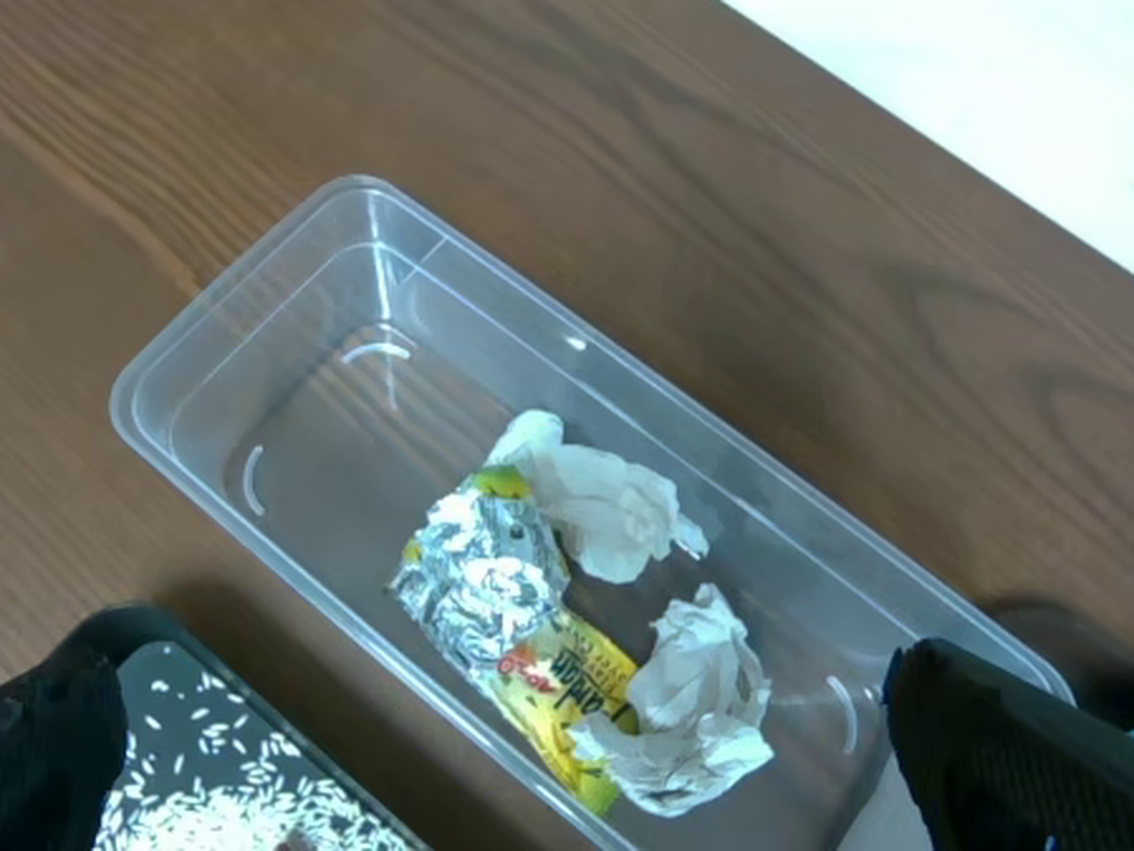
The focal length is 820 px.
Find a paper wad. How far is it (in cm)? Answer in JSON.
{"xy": [700, 690], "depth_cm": 31.7}
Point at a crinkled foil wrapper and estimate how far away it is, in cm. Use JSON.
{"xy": [481, 582], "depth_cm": 31.5}
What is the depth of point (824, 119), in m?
0.48
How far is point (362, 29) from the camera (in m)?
0.47
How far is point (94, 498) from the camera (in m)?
0.35
